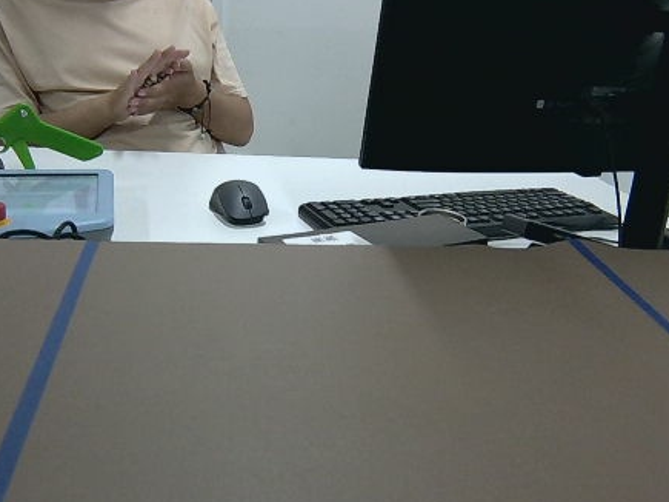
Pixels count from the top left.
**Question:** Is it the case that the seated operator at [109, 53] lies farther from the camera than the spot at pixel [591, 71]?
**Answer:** yep

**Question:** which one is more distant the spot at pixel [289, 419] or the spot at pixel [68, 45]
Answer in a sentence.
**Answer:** I think the spot at pixel [68, 45].

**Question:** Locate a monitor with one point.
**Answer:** [571, 22]

